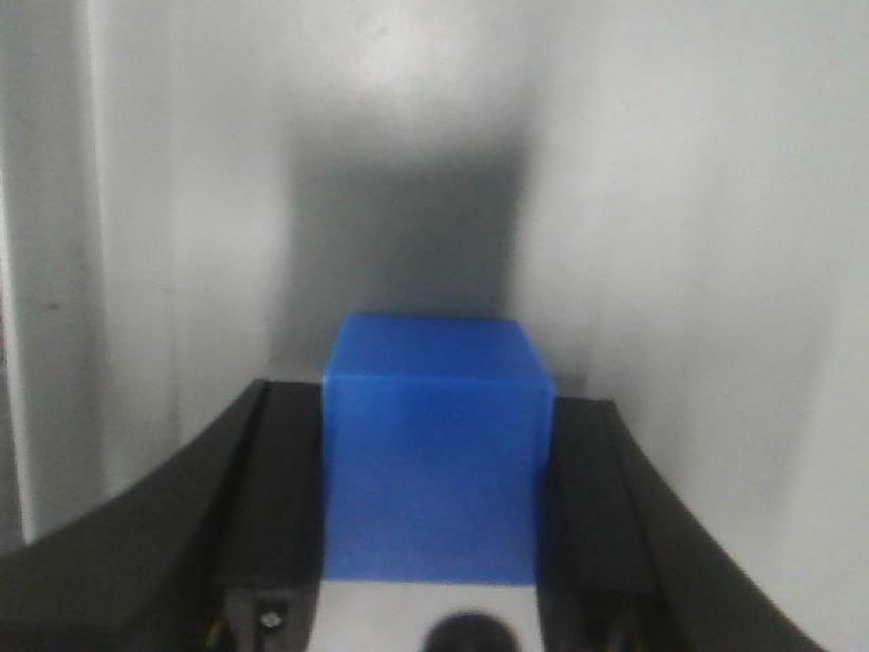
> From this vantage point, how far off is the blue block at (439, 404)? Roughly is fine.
Roughly 10 cm
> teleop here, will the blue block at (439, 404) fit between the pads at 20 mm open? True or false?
False
